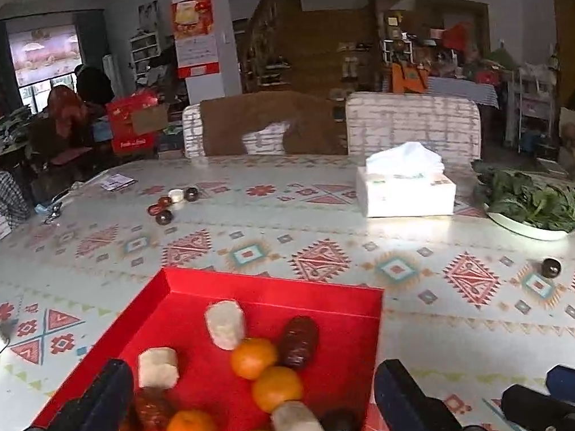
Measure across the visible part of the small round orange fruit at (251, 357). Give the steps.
Actual size ≈ 3.6 cm
Edge pixels: (234, 371), (270, 342)
Apparent size = √((270 - 234)² + (371 - 342)²) = 46 px
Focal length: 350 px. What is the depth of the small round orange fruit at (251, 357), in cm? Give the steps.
Distance from the camera = focal length · actual size / apparent size = 350 · 3.6 / 46 = 27.4 cm
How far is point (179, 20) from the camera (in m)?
2.149
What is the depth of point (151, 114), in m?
2.560
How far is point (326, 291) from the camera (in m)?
0.321
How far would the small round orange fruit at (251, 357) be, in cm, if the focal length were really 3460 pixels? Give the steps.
Distance from the camera = focal length · actual size / apparent size = 3460 · 3.6 / 46 = 270.8 cm
